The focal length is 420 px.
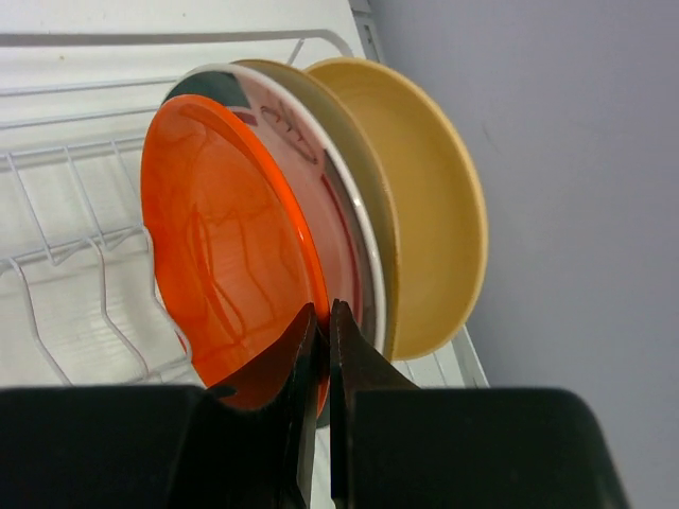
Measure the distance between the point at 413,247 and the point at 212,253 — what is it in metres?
0.110

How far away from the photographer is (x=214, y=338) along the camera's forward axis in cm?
22.7

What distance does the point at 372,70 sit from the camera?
0.739 feet

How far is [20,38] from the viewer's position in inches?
7.67

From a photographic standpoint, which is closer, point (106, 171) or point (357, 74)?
point (357, 74)

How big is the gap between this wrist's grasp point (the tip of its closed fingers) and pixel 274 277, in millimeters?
47

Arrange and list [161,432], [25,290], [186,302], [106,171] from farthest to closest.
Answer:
[106,171] > [25,290] > [186,302] > [161,432]

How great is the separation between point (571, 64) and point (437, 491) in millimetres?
434

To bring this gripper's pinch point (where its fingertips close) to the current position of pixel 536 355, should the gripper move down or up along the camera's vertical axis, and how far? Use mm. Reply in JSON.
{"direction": "down", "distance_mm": 87}

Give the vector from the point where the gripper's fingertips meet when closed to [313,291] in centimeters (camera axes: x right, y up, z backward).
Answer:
(-0.4, 0.9, 1.5)

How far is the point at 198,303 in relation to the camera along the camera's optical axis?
23.1 centimetres

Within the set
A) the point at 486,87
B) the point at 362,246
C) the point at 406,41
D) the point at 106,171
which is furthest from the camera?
the point at 406,41

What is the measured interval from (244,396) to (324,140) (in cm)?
11.5

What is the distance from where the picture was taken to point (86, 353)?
27.3 centimetres

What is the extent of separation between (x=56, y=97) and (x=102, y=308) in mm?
156

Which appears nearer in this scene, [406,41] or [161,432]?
[161,432]

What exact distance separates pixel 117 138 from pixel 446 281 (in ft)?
0.861

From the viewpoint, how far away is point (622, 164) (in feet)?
1.157

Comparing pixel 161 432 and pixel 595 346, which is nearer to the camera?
pixel 161 432

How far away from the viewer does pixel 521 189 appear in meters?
0.428

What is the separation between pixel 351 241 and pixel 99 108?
254mm

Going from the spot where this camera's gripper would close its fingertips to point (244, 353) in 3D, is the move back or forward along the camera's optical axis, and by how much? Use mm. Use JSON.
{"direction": "forward", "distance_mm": 62}

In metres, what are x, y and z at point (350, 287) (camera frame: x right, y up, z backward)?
(0.004, -0.013, -0.178)

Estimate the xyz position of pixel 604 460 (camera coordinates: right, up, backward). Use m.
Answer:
(0.020, -0.016, -0.032)

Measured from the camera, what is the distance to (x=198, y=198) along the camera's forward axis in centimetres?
20.6

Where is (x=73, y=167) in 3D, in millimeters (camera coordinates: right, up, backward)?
(-188, 64, -291)

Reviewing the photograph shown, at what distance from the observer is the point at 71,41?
208mm
